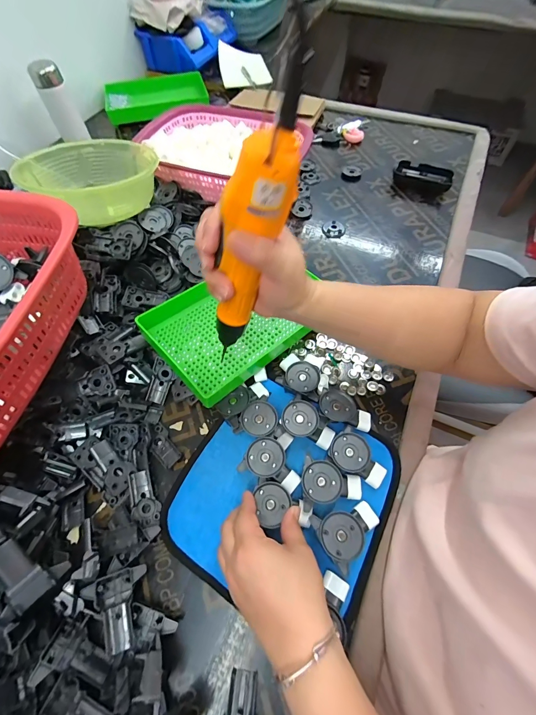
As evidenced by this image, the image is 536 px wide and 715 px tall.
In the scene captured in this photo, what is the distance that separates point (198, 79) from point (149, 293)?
27.37 inches

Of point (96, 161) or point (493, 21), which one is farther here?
point (493, 21)

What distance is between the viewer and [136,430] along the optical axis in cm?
37.5

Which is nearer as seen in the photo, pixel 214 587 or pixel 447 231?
pixel 214 587

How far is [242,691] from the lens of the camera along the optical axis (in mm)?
278

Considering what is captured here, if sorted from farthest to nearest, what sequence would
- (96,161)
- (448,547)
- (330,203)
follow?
(330,203) > (96,161) > (448,547)

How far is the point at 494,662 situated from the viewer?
183 mm

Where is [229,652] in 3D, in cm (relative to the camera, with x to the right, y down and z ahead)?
(-3.6, 27.2, 29.2)

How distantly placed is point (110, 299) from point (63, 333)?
0.08 m

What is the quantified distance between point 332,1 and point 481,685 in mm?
1848

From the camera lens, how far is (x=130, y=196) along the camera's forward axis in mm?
463

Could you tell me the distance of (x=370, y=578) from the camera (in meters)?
0.32

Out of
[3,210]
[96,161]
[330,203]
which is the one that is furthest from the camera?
[330,203]

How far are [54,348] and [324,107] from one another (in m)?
0.83

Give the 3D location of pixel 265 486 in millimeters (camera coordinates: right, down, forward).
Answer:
(-3, 138, 338)

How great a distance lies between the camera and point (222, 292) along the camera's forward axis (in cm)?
26.1

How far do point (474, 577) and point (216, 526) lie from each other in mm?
235

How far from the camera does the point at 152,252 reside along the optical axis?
476mm

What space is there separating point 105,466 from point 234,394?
163 millimetres

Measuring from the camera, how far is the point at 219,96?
0.86 m

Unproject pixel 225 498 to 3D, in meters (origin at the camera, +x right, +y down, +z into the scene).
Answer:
(-0.047, 0.157, 0.354)

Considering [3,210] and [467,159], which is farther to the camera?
[467,159]

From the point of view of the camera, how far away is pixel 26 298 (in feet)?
1.06
